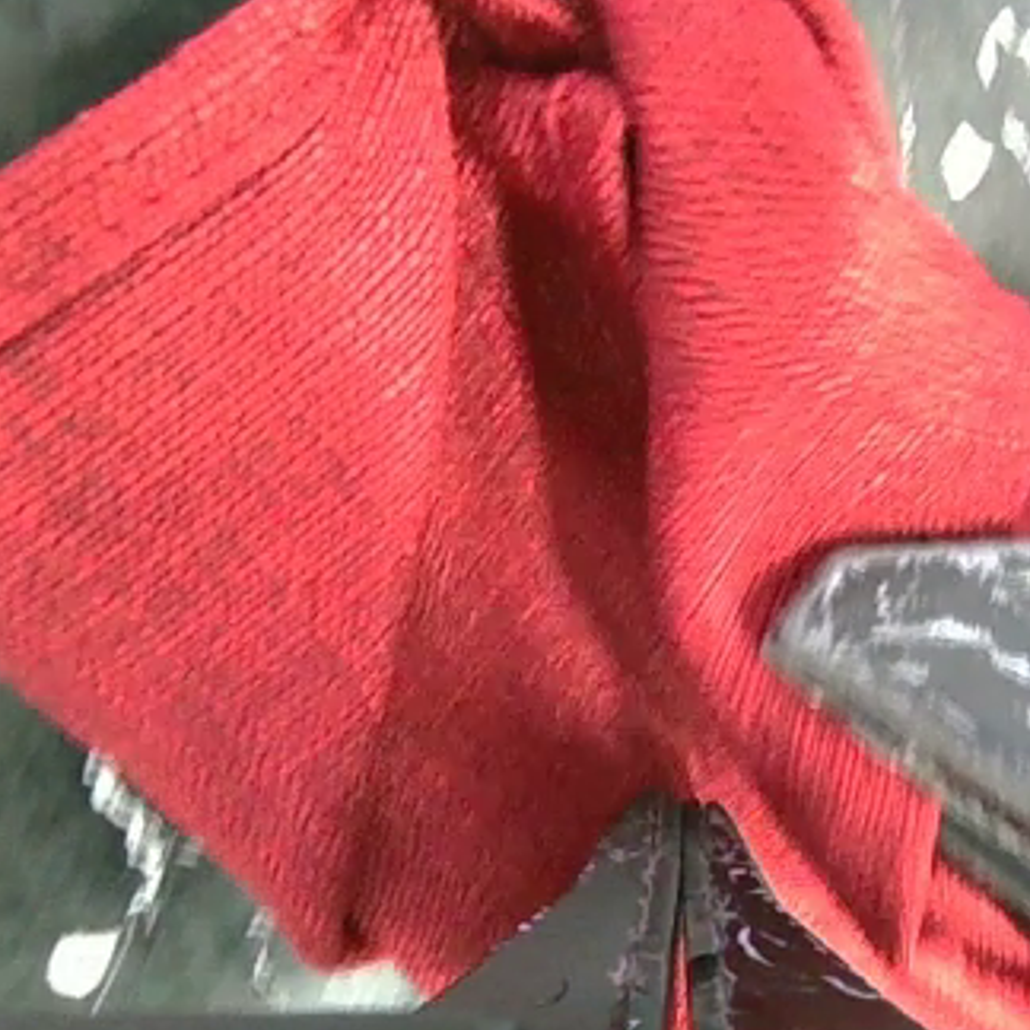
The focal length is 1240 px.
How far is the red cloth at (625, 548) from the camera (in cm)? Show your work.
Actual size ≈ 9.7 cm
Endpoints: (200, 834), (1002, 296)
Size in pixels = √((1002 − 200)² + (834 − 296)²) = 966 px
Distance = focal length × actual size ÷ size in pixels = 1240 × 9.7 ÷ 966 = 12.5 cm
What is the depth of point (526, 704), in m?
0.129
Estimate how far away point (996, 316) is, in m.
0.128
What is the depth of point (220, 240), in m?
0.104
